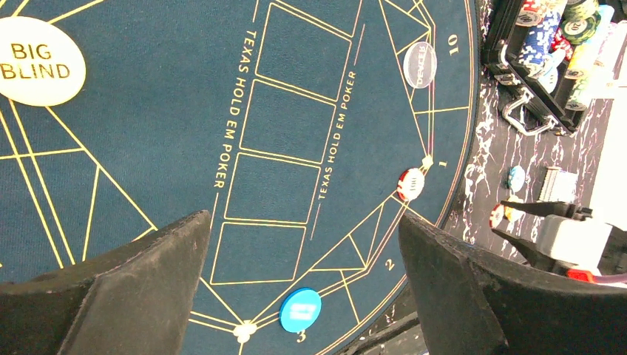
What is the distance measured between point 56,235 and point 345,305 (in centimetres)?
30.1

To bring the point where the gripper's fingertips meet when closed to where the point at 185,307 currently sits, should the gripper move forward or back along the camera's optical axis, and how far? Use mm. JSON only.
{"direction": "back", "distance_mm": 28}

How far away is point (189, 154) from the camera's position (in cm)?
25.3

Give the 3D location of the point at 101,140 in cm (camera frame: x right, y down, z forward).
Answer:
(-14.3, -2.7, 22.0)

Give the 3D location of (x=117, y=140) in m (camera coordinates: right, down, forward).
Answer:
(-0.135, -0.028, 0.225)

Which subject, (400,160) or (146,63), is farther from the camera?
(400,160)

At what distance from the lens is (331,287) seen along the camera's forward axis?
36.9 centimetres

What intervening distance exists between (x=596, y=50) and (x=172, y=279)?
0.688 metres

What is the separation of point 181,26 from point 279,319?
0.288 m

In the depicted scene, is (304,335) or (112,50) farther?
(304,335)

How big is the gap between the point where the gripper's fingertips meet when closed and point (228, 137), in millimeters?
143

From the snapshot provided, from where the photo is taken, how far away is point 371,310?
1.365 ft

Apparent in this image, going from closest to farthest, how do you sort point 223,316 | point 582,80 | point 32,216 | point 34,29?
point 34,29 < point 32,216 < point 223,316 < point 582,80

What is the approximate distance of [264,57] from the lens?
0.267 meters

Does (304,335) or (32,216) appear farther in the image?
(304,335)

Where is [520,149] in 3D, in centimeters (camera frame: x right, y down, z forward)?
(36.2, -5.3, 53.9)

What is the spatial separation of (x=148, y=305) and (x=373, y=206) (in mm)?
308

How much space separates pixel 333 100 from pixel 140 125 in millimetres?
173

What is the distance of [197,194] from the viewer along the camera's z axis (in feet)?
0.864

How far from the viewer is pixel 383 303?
1.398 feet

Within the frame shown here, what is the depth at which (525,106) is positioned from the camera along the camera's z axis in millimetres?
516

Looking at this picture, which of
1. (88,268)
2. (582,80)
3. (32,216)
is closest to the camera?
(88,268)

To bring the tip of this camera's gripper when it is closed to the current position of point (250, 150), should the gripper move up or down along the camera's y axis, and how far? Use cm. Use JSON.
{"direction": "up", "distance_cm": 4.4}

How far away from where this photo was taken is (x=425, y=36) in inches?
14.09

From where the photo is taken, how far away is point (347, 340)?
0.405 metres

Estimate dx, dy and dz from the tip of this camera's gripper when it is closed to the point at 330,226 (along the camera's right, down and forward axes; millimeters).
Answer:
(28, 32, 198)

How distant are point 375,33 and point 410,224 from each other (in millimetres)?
251
